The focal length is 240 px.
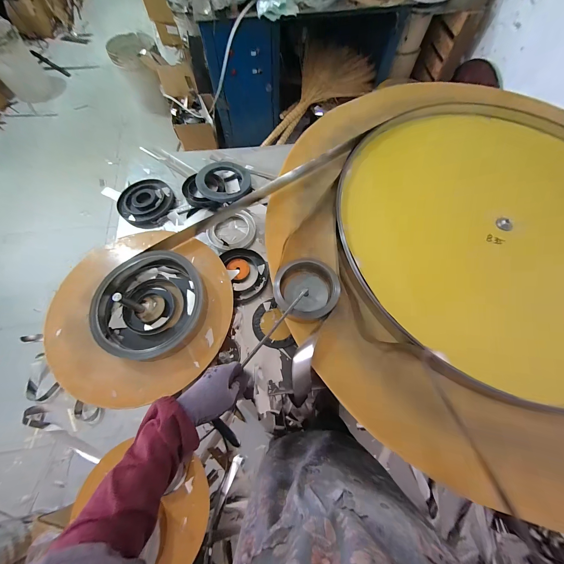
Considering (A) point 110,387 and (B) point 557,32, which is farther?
(B) point 557,32

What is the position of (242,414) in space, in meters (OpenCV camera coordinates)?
(-0.189, 0.639, 1.169)

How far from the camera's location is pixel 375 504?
38.2 cm

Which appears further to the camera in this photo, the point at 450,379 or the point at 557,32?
the point at 557,32

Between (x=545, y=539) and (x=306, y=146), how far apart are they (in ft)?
5.787

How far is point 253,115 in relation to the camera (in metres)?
1.503

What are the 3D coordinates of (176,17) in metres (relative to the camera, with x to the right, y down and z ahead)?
(-0.797, -2.000, 1.838)

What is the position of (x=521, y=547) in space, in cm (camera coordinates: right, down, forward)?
(97.3, 107.8, 98.4)

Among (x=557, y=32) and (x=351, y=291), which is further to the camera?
(x=557, y=32)

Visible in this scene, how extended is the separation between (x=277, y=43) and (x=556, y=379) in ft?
5.805

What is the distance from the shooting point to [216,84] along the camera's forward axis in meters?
1.347

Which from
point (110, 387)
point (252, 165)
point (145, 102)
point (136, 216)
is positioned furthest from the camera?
point (145, 102)

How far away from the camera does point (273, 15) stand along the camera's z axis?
1.119 meters

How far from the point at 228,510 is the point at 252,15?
2.227 m

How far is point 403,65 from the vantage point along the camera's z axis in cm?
146.9

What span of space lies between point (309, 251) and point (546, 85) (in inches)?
57.89

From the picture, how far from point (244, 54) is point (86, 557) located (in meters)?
1.759

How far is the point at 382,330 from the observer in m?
0.528

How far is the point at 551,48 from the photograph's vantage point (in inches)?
41.03

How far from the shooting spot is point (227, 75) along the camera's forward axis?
4.255 ft

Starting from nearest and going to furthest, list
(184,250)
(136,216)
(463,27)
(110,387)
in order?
1. (110,387)
2. (184,250)
3. (136,216)
4. (463,27)

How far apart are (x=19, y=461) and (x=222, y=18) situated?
2253 millimetres

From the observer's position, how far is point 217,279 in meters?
0.566
